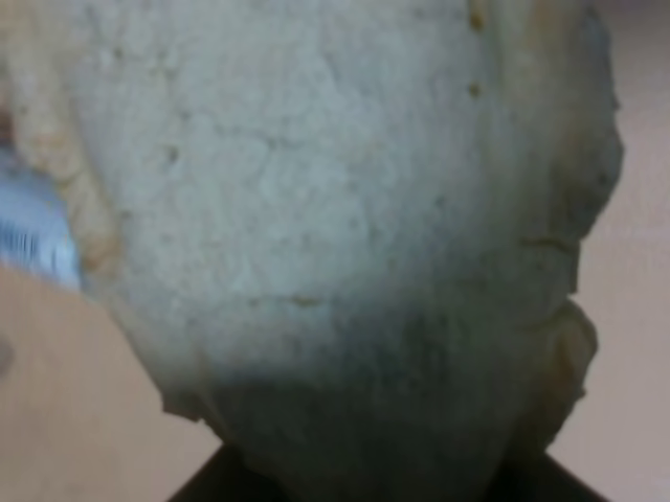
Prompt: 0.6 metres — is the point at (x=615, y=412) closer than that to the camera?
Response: Yep

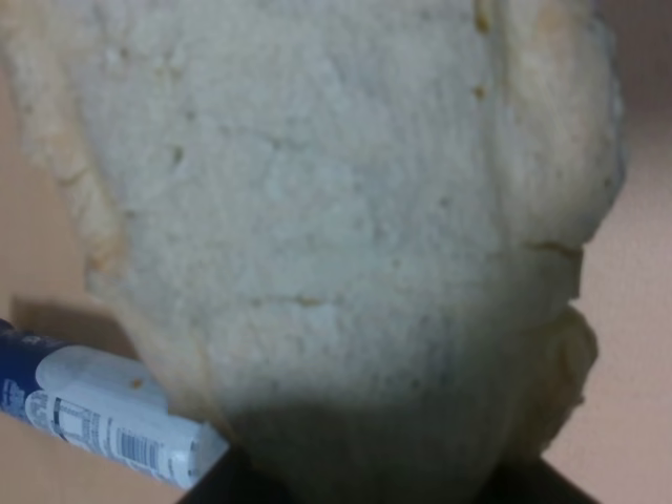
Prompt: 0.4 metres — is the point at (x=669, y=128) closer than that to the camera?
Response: Yep

